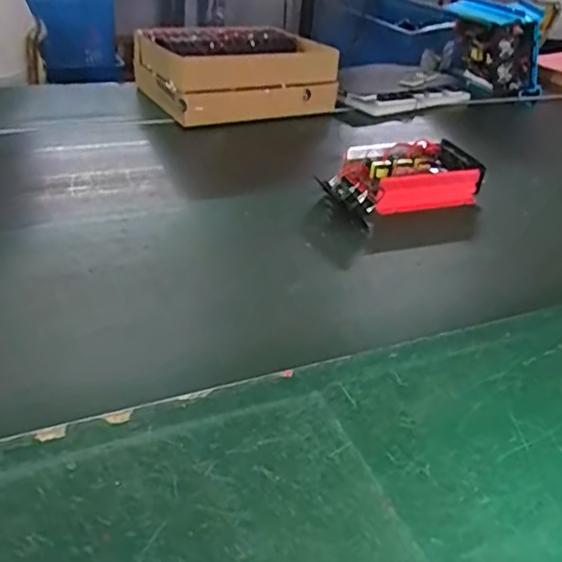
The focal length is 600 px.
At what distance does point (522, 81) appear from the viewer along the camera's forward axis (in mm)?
1555

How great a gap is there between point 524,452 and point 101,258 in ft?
2.00

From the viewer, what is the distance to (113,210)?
95.0 centimetres

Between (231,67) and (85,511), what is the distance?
89.7 centimetres

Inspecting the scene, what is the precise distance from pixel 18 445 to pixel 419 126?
3.476 feet

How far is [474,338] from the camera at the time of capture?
0.73 metres

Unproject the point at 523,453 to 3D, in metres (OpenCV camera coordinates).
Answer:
(0.239, 0.170, 0.591)

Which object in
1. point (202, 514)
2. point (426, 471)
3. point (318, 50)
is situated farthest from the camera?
point (318, 50)

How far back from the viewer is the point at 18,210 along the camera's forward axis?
1.07 metres

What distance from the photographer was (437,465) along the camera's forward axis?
572 millimetres

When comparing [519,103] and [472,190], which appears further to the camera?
[519,103]

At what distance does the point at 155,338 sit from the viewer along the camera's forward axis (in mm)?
778

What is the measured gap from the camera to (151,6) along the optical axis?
2333 mm

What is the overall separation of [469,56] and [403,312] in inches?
40.97

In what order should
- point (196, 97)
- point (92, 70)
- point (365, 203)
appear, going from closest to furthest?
point (365, 203), point (196, 97), point (92, 70)

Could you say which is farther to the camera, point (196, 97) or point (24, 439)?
point (196, 97)

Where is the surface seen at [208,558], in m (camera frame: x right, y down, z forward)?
(-0.057, 0.219, 0.474)

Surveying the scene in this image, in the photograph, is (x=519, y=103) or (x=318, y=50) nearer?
(x=318, y=50)

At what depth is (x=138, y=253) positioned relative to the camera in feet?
2.84

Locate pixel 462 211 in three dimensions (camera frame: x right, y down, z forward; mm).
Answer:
(310, -118, 1023)

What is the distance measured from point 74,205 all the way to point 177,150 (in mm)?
279

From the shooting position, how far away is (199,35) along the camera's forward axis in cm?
122.3

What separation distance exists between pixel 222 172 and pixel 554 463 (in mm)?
870
